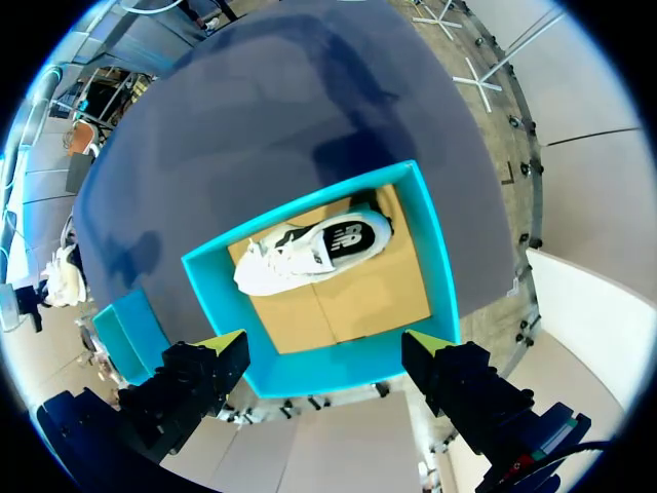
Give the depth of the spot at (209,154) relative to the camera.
I'd say 15.7 inches.

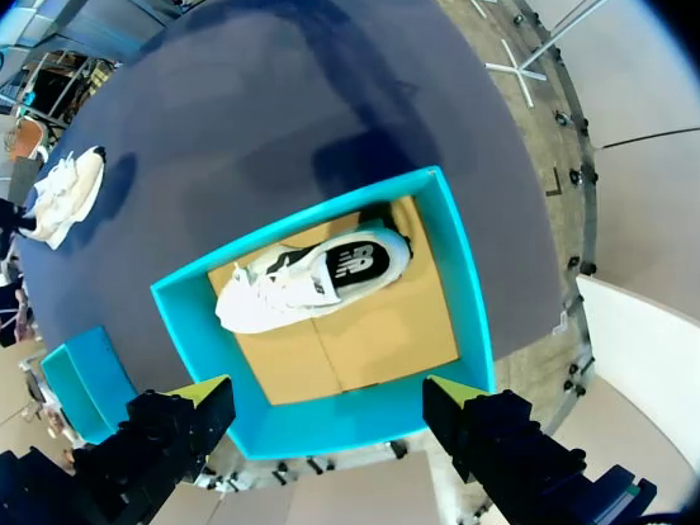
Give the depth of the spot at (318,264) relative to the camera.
I'd say 11.6 inches.

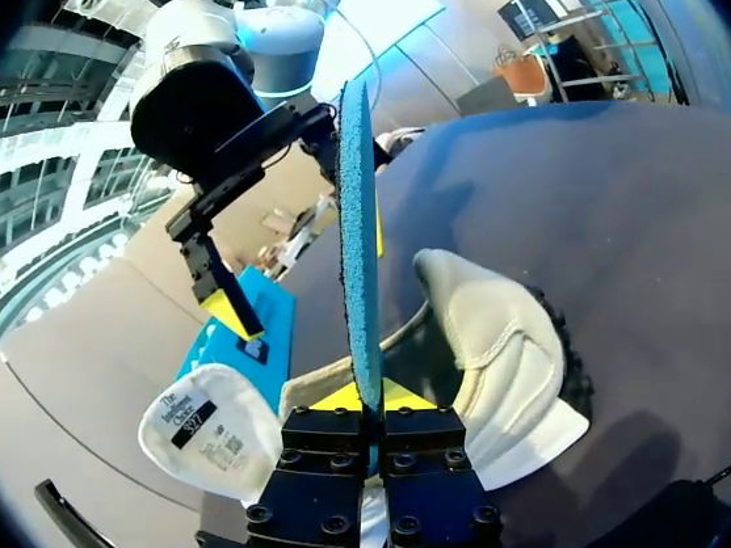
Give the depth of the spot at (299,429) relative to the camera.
I'd say 2.8 inches.

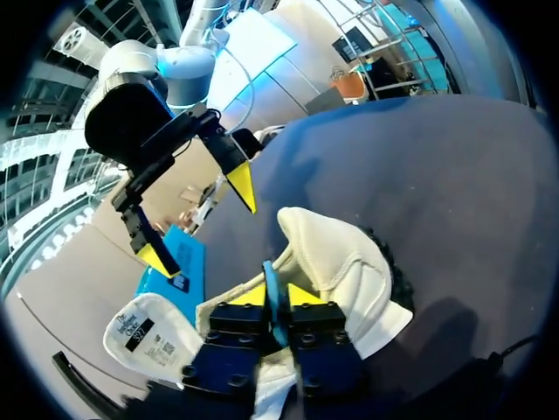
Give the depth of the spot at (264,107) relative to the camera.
I'd say 70.2 inches.

